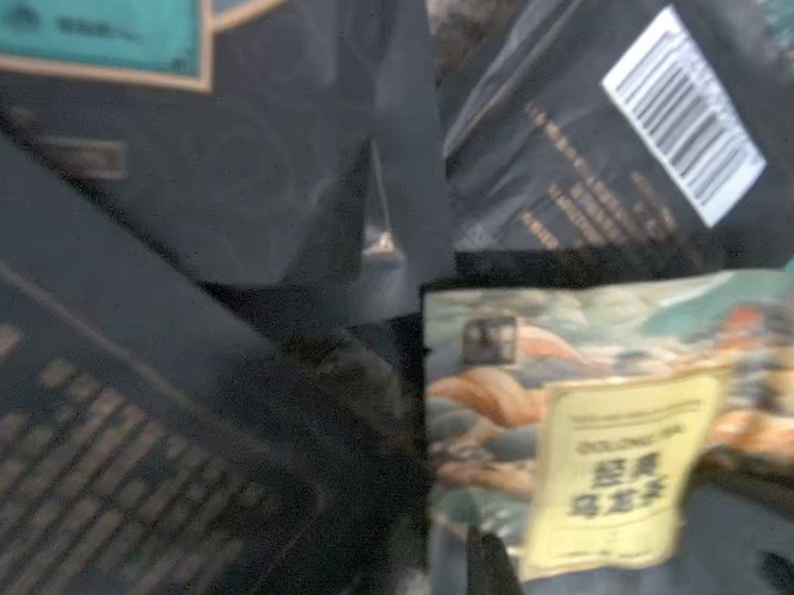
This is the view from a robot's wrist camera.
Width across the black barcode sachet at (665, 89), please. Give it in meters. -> 0.018 meters
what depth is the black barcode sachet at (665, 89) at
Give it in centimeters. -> 8.6 centimeters
